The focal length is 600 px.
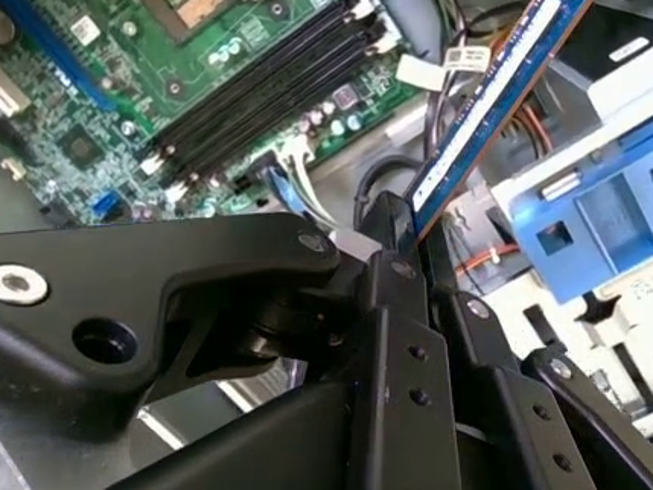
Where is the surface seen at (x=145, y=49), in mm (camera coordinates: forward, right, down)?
(346, -101, -109)

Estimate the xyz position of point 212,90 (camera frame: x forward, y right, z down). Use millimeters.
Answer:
(350, -64, -88)

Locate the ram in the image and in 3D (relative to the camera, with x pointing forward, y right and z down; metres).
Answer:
(513, 69), at (0.134, 0.042, -0.040)

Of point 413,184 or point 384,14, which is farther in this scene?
point 384,14

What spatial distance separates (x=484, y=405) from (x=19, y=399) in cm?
6.6

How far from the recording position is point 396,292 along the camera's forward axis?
11.7 centimetres

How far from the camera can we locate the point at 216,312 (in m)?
0.097

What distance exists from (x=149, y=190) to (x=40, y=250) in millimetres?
317

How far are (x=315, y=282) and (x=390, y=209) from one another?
0.161ft

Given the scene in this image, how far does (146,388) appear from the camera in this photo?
0.070 m

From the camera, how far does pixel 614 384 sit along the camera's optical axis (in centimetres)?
25.0

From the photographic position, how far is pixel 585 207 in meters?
0.209

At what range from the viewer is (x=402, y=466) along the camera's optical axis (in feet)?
0.227

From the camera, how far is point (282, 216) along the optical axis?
0.113m

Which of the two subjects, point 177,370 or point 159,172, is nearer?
point 177,370

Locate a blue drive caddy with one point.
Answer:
(620, 215)

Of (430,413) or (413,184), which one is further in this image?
(413,184)

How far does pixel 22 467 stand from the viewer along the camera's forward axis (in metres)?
0.065
